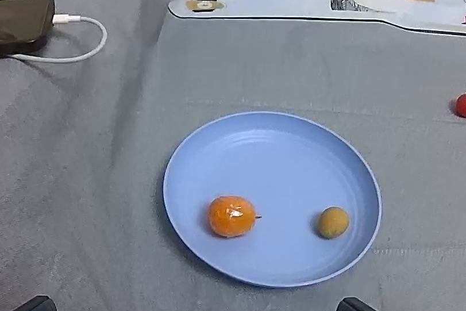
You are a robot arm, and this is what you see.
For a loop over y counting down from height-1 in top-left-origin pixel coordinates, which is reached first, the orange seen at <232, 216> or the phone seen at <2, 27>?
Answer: the orange
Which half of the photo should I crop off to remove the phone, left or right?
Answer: left
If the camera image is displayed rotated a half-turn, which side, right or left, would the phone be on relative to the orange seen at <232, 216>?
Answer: right
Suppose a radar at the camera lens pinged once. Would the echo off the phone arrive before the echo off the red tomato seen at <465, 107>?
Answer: yes
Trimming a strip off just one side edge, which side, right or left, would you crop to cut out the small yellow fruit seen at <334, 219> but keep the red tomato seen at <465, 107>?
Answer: left
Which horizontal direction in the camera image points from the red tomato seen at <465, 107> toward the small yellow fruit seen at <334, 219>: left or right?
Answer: left
